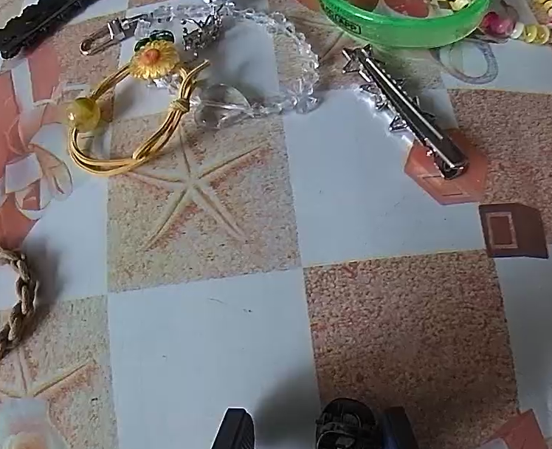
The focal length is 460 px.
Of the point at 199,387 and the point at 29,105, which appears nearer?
the point at 199,387

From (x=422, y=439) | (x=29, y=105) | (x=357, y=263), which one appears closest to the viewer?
(x=422, y=439)

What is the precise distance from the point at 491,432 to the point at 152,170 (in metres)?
0.139

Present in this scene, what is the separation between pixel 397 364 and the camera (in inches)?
4.97

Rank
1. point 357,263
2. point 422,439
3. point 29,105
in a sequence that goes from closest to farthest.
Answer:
point 422,439, point 357,263, point 29,105

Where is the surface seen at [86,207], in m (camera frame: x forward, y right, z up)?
(0.149, -0.066, 0.008)

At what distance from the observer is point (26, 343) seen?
133 mm

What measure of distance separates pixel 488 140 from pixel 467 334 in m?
0.073

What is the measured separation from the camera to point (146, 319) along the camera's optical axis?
13.4 centimetres

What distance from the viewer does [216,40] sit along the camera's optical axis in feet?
0.567

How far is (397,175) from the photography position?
0.148 metres

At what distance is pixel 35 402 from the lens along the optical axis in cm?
12.6

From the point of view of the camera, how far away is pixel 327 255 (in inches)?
5.48

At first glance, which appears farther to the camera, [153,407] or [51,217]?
[51,217]

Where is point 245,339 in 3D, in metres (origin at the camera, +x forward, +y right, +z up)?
(0.131, -0.009, -0.034)

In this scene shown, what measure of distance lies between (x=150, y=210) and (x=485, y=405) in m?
0.124

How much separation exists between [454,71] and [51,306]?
171 mm

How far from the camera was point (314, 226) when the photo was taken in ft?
0.468

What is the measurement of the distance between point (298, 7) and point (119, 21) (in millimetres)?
76

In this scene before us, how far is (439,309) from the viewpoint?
0.432 ft

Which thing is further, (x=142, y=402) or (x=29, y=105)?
(x=29, y=105)

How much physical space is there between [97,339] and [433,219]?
114mm

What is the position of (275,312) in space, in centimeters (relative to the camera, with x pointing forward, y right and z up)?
(13.4, 0.0, -2.6)
